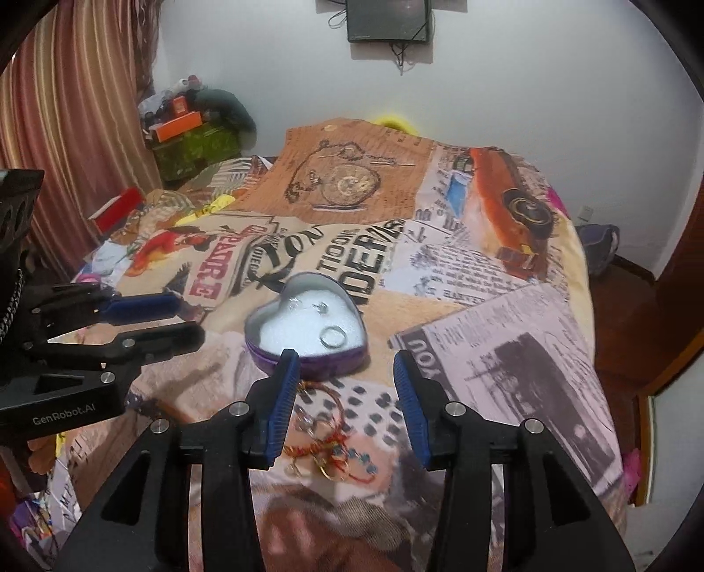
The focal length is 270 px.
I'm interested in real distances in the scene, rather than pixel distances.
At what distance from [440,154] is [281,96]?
3.818 feet

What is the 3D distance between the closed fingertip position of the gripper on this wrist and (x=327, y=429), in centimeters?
8.6

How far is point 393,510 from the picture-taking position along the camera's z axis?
0.420 feet

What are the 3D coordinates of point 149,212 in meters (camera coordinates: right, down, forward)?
(-0.724, -0.293, 0.794)

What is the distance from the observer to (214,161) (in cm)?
141.1

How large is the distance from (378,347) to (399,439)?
0.087 m

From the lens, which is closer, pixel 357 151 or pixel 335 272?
pixel 335 272

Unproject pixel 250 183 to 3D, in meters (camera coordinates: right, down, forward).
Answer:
(-0.364, -0.421, 0.964)

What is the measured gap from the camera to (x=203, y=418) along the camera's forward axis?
0.580 feet

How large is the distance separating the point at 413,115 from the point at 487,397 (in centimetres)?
140.8

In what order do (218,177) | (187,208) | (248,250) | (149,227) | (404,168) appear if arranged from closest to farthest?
1. (248,250)
2. (404,168)
3. (149,227)
4. (187,208)
5. (218,177)

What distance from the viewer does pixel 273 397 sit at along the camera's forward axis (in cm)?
7.9

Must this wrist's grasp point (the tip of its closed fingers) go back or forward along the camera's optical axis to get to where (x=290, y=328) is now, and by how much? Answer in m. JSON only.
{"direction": "forward", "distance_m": 0.096}

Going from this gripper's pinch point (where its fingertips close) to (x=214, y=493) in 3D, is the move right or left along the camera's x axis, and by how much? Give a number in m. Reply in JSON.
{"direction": "left", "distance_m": 0.028}

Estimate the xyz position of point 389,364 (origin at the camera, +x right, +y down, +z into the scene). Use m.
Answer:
(0.039, 0.062, 0.224)

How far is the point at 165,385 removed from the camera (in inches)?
8.14

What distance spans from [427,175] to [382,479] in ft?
1.884

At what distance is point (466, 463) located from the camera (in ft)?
0.174

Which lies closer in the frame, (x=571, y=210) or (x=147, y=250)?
(x=147, y=250)

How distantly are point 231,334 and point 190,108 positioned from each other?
1.577 meters

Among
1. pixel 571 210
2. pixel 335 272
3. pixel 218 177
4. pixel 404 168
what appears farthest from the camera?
pixel 571 210

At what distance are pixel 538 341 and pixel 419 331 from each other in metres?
0.131

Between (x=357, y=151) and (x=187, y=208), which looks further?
(x=187, y=208)

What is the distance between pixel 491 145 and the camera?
3.612 feet

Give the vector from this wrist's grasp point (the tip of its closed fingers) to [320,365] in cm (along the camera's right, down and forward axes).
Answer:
(-1.9, 2.1, 7.5)

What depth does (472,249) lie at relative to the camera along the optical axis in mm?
414

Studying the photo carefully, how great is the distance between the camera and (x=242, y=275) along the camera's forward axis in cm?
33.1
